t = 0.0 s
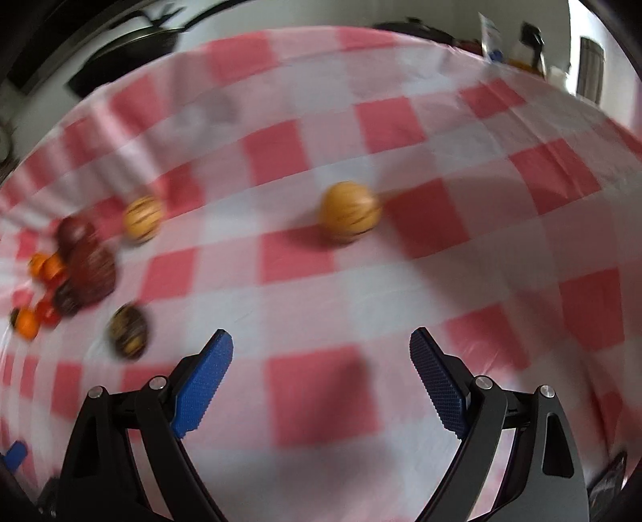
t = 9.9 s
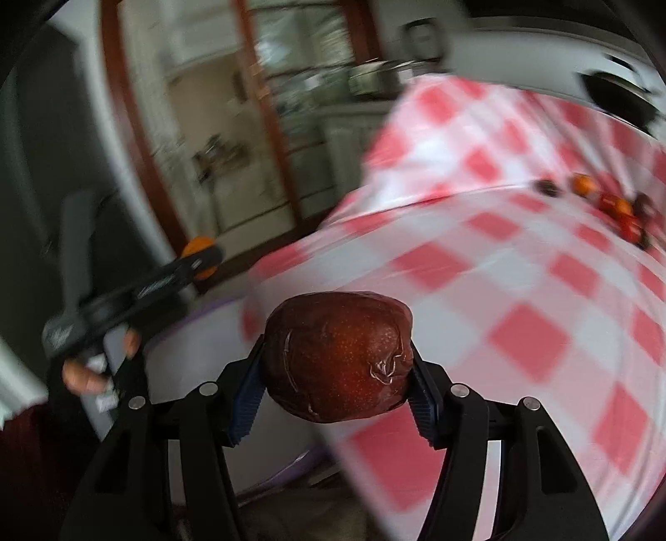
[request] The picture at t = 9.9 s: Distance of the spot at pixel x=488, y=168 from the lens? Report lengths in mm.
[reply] Roughly 306 millimeters.
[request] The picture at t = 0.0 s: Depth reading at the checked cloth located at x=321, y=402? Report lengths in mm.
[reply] The checked cloth located at x=321, y=402 sits about 127 millimeters away.
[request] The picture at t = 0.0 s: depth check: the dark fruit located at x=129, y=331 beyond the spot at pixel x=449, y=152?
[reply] nope
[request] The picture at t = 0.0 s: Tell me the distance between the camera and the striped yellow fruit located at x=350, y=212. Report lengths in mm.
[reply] That's 181 millimeters.
